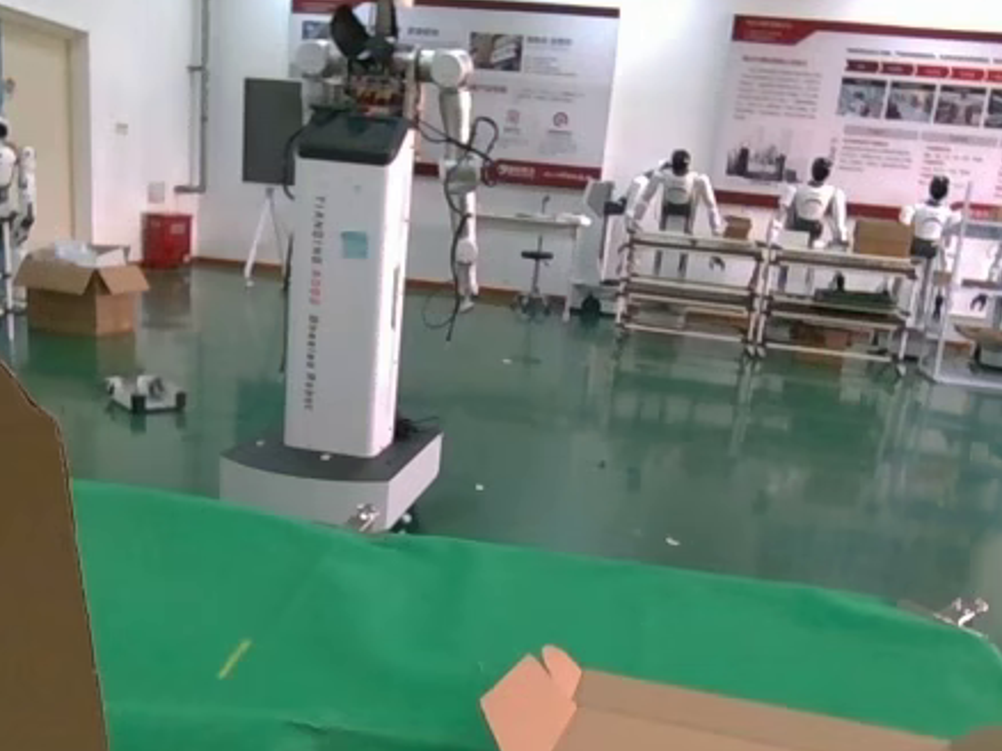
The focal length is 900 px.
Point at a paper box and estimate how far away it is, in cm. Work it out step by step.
Position in the image: (74, 298)
Edge pixels: (74, 333), (84, 267)
Apparent span = sqrt((84 - 74)^2 + (333 - 267)^2) = 67 px
Real span: about 35.4 cm
Distance from the camera = focal length * real span / apparent span = 900 * 35.4 / 67 = 475.5 cm
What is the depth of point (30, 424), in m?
0.213
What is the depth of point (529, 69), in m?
6.345
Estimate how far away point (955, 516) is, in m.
3.465
